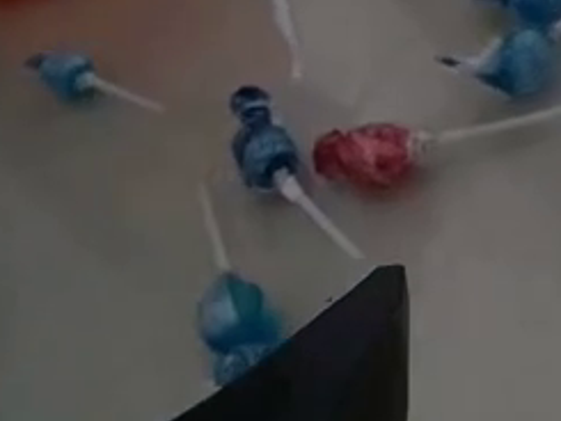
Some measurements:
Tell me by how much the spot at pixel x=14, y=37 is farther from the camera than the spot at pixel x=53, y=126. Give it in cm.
7.2 cm
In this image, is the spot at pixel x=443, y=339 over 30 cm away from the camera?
No
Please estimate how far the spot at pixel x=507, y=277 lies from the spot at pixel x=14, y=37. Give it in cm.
30.7 cm
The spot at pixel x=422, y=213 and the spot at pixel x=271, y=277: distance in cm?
4.8 cm
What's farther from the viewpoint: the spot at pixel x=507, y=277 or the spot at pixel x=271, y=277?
The spot at pixel x=271, y=277
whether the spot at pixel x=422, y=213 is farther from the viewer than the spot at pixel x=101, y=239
No
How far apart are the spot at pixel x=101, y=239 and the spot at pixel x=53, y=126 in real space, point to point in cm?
8.2 cm
